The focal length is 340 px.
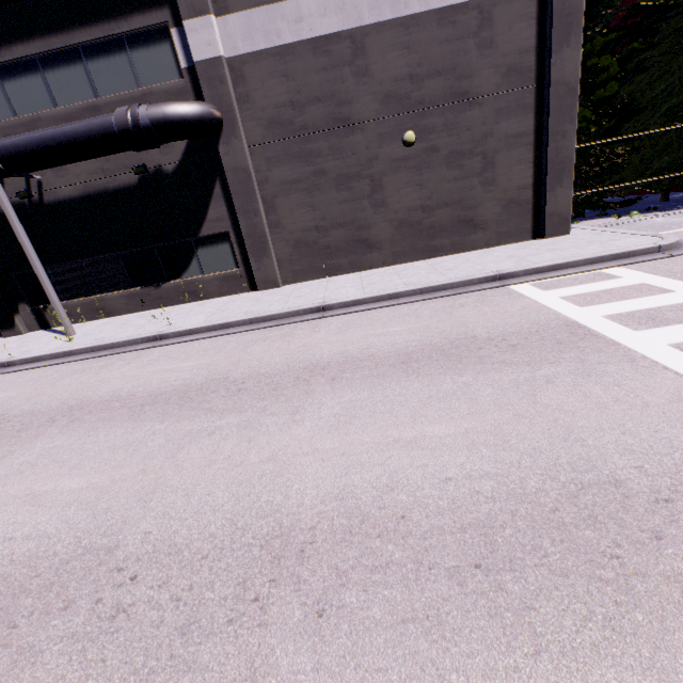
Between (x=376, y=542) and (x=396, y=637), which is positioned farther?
(x=376, y=542)

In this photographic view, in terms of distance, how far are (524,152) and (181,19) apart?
11732mm

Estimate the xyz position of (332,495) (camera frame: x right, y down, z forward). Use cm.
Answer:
(-10, 165, 366)

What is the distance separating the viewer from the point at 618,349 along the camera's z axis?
208 inches

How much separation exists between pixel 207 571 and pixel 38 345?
506 inches

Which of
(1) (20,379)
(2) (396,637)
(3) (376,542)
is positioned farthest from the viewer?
(1) (20,379)

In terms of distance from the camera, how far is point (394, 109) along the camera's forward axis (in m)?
11.4

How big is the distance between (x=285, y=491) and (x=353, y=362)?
3161 millimetres

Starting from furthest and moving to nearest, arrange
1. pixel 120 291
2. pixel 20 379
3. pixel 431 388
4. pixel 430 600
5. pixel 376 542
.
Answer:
pixel 120 291 > pixel 20 379 > pixel 431 388 > pixel 376 542 > pixel 430 600

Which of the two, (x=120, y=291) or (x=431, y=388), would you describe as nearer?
(x=431, y=388)

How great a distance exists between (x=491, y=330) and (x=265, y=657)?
6.13m

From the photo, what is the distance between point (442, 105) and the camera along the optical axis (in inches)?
447

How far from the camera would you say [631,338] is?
5.51 m

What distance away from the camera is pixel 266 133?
11.7 m

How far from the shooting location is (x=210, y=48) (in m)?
10.6

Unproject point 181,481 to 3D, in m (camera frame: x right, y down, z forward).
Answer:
(-2.01, 1.77, 4.31)

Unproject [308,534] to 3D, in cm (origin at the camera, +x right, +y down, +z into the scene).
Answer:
(-31, 185, 328)

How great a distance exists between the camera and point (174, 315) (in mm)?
12266

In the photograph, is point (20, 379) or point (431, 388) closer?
point (431, 388)

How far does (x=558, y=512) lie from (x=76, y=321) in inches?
682

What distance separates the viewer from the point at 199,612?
9.16 ft

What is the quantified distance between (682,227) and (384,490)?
14.6 meters

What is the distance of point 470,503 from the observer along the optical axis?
3266mm
